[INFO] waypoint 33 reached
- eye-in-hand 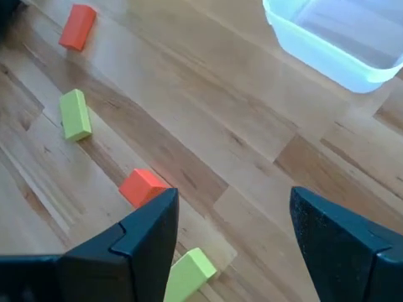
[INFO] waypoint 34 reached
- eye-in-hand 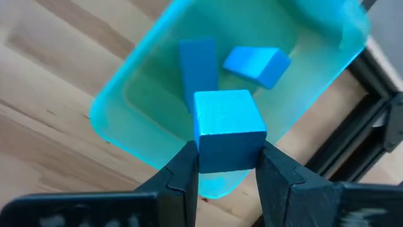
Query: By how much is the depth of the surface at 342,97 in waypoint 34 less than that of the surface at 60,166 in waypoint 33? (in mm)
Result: 100
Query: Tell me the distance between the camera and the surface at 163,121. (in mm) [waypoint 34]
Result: 214
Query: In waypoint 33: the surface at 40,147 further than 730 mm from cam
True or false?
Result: False
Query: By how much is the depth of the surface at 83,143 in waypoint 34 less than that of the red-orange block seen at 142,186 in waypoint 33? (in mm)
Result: 77
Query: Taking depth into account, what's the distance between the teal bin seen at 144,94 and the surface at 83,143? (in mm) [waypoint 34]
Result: 78
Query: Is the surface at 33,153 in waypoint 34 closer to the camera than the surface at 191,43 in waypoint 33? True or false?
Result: True
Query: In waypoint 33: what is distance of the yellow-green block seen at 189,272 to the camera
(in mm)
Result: 246
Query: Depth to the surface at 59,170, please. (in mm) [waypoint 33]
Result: 356
